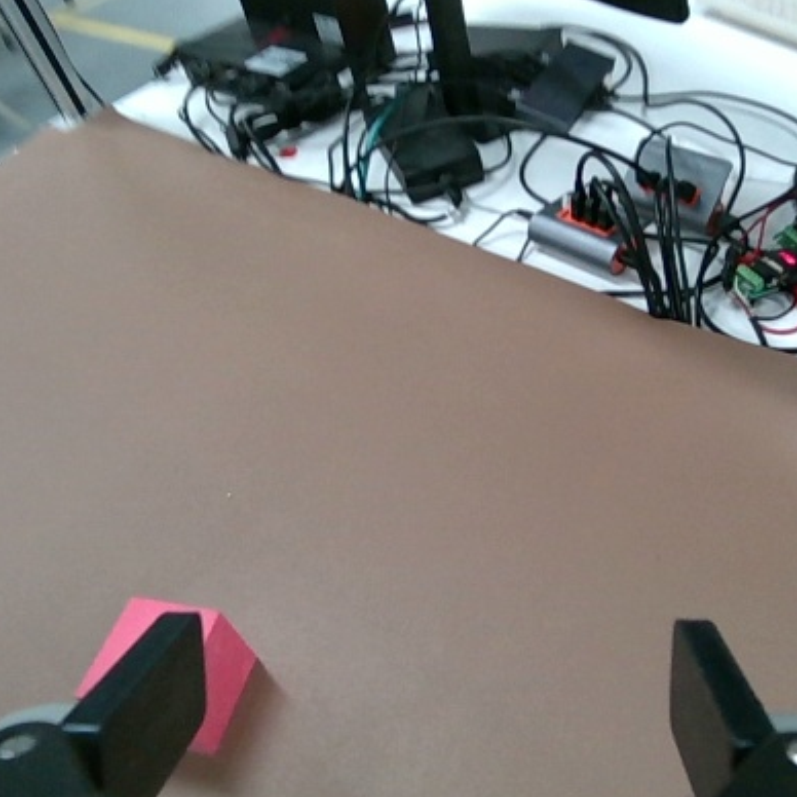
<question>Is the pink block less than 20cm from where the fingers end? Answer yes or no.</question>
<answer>no</answer>
